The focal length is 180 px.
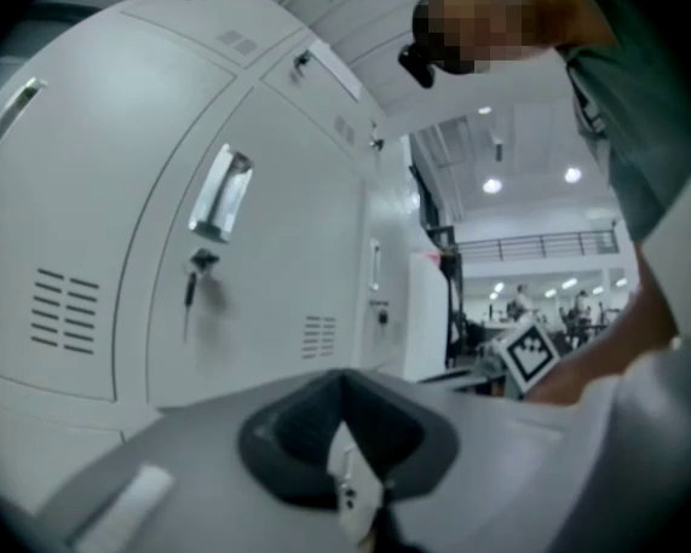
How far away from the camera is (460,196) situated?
5478 mm

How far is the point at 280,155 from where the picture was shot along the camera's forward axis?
221 millimetres

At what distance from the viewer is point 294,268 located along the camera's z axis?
0.758ft

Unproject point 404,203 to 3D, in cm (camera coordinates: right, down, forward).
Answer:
(21.0, -25.8, 60.9)

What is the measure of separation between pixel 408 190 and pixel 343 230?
1.662 feet

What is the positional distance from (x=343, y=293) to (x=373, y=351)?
0.148 meters

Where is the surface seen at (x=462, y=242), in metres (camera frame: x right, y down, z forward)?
(4.247, -1.240, 5.945)

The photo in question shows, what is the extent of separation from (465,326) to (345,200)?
481.4cm

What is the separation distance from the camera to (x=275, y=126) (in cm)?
21.5

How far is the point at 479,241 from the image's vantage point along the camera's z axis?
5.594 m

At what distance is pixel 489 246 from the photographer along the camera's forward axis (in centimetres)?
541.1

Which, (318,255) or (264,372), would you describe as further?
(318,255)

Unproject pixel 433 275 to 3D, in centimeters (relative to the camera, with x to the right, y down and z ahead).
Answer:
(33.3, -0.5, 65.2)

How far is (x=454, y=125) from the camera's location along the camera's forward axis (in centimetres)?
326.0

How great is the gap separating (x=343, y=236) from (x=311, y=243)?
0.079m

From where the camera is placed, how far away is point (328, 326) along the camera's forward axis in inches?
10.82

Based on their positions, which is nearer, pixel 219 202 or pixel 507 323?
pixel 219 202

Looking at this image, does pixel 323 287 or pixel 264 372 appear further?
pixel 323 287

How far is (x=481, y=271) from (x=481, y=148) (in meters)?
3.859

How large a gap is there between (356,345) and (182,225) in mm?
307

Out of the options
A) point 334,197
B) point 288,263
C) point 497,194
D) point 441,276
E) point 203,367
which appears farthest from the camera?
point 497,194

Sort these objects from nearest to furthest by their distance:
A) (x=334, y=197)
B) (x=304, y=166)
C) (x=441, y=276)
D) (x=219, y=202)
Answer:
(x=219, y=202) < (x=304, y=166) < (x=334, y=197) < (x=441, y=276)

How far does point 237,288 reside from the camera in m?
0.170
